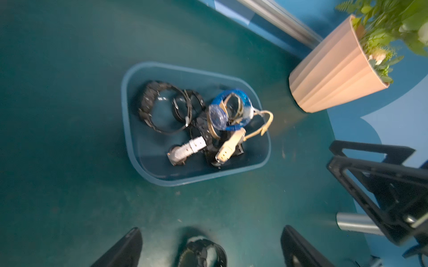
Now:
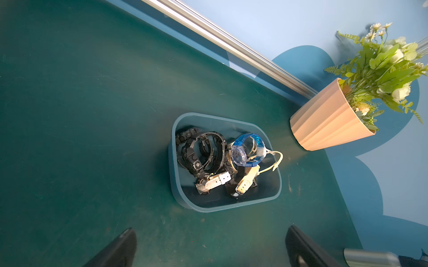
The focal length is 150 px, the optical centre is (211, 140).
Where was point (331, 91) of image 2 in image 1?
[341, 33]
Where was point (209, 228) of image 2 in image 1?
[186, 201]
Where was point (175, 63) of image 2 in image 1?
[137, 2]
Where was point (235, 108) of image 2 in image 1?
[220, 63]
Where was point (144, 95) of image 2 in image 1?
[93, 45]
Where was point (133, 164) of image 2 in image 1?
[83, 134]
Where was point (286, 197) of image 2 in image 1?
[278, 164]
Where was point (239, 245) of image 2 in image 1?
[221, 215]
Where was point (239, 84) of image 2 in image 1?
[227, 33]
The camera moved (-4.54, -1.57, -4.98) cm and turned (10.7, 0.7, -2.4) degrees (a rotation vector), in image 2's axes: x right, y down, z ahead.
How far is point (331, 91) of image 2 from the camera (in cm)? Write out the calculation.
Match in image 1: (341, 33)
Lens distortion: small, but non-square pixels can throw off triangulation
Depth by eye: about 43.6 cm
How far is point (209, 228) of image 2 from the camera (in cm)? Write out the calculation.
Match in image 1: (186, 201)
Lens distortion: small, but non-square pixels can throw off triangulation
Depth by eye: about 27.1 cm
